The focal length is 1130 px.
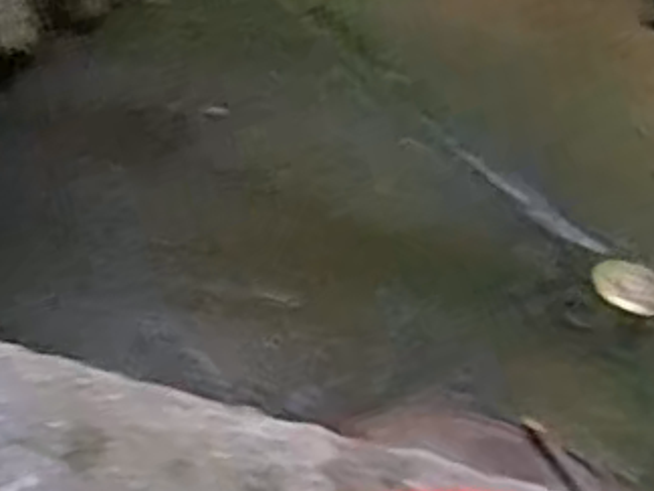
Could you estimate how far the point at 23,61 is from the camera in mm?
2004

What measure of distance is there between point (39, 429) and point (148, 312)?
3.866 ft

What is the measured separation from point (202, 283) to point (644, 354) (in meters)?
0.742

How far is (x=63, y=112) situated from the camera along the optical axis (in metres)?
2.013

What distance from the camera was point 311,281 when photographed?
1982mm

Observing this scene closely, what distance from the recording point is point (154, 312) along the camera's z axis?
6.147ft

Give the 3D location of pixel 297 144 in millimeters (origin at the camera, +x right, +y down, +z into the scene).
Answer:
(-60, -179, 2052)

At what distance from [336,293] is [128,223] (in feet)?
1.258

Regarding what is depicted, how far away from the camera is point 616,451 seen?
195.9cm

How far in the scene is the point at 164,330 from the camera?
6.064ft

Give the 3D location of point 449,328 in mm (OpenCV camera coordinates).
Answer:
(202, 146, 2019)

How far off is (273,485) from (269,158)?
1.379m

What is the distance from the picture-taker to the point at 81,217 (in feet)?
6.393

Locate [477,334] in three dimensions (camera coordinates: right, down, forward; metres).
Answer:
(0.248, 0.156, 2.016)

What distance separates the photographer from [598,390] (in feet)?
6.510

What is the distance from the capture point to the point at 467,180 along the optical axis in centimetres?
208.7
